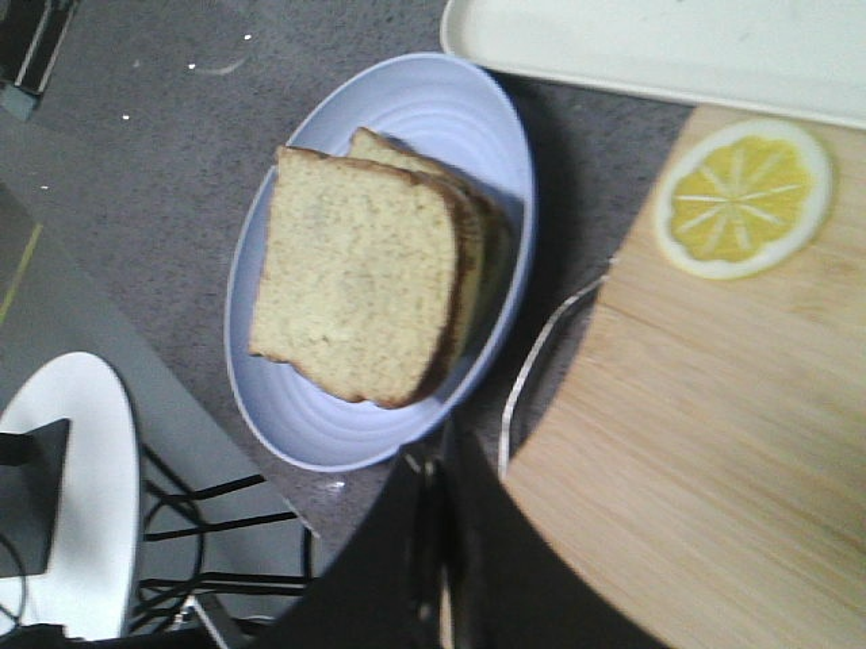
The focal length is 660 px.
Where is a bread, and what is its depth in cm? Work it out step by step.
Location: (368, 296)
Opposite edges: (349, 400), (386, 166)
Size in pixels = √((386 - 349)² + (400 - 166)²) = 237 px
True size ≈ 10.8 cm
Distance from the camera = focal length · true size / size in pixels = 660 · 10.8 / 237 = 30.1 cm
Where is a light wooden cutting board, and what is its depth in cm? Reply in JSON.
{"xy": [690, 469], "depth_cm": 22.9}
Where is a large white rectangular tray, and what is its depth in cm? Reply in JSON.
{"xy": [782, 57], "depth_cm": 25.2}
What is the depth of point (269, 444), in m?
0.36
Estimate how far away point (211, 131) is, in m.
0.54
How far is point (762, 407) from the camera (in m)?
0.22
